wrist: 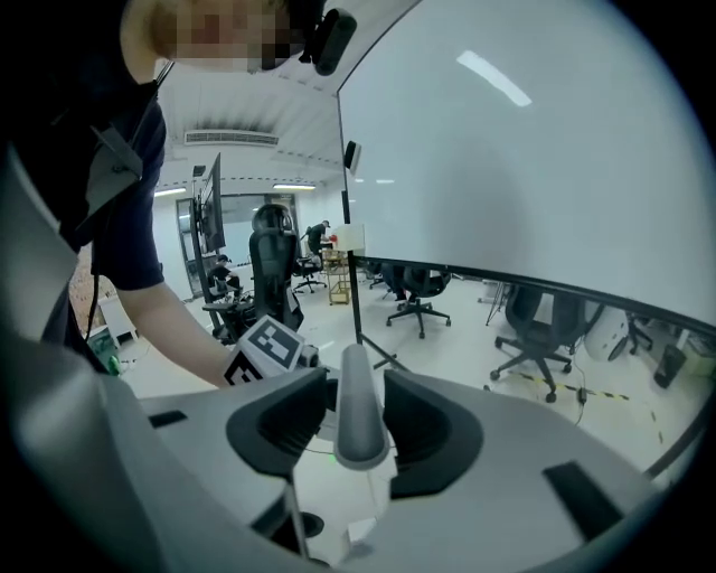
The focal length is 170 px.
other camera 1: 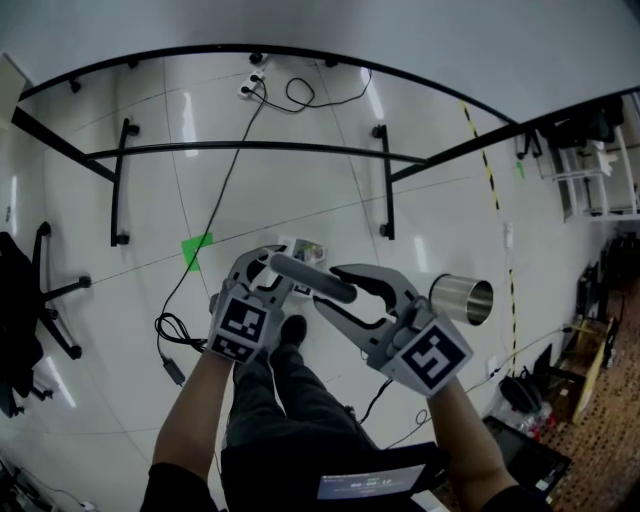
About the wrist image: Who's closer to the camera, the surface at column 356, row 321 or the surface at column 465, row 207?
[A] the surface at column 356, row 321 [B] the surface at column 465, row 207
B
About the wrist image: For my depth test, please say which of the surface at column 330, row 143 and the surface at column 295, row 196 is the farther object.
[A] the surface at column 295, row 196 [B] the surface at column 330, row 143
A
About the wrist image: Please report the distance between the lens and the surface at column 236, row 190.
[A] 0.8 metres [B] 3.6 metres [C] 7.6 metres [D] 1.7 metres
B
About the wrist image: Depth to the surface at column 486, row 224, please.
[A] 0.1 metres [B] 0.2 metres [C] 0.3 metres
C
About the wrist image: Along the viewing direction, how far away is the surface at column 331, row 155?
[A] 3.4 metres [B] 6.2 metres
A
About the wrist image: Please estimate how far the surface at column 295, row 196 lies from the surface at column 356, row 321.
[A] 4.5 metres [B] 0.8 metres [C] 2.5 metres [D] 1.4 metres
A
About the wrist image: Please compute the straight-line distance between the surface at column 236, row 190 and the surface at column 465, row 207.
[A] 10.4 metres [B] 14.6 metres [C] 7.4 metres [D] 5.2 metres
D
